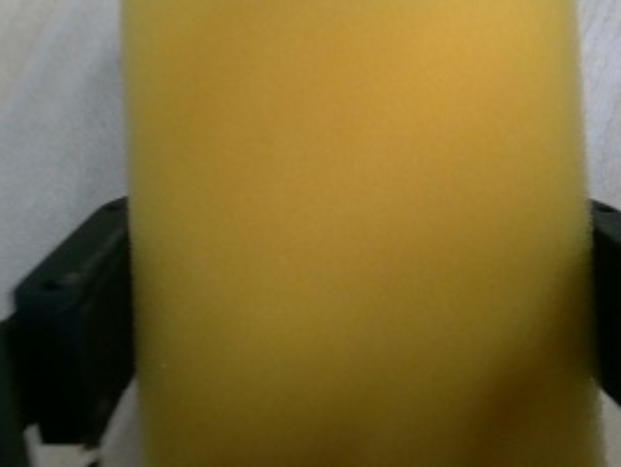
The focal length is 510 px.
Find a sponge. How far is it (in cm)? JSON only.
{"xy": [353, 211], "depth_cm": 7.1}
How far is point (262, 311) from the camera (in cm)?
7.2
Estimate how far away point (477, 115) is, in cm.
7.1
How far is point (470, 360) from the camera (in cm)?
7.2
